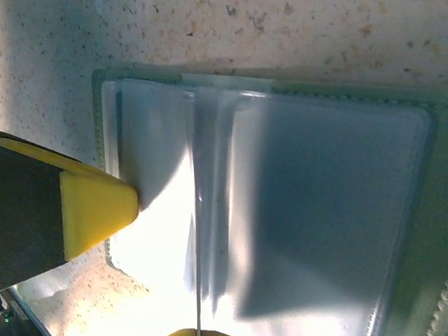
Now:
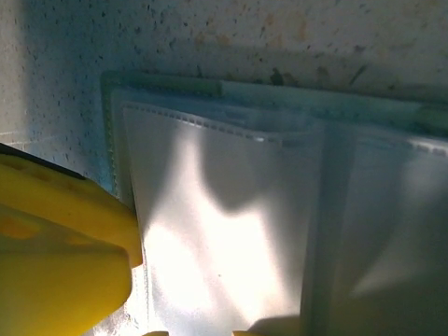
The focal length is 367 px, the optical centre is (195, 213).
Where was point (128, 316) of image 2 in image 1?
[108, 277]
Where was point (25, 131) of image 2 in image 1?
hidden
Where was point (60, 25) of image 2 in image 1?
[45, 55]
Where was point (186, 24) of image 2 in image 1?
[142, 52]
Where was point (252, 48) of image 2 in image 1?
[181, 64]
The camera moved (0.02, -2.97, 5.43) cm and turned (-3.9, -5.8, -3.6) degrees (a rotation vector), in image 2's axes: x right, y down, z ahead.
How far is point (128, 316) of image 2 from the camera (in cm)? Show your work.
Same point in image 1: (108, 277)
Lens distortion: small
Without the rotation = (108, 277) rotated by (3.9, 5.8, 3.6) degrees = (144, 246)
Disparity in y = 246 - 316 = -70 px
Pixels from centre = 246 - 213 = 33 px
Depth = (focal length · move down - pixels from centre · move ahead) / disparity = (367 · (-2.97) - 33 · 5.43) / (-70) = (-1089.99 - 179.19) / (-70) = -1269.18 / (-70) = 18.1 cm
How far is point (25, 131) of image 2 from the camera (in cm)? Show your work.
Same point in image 1: hidden, so can't triangulate
Depth ≈ 27.1 cm
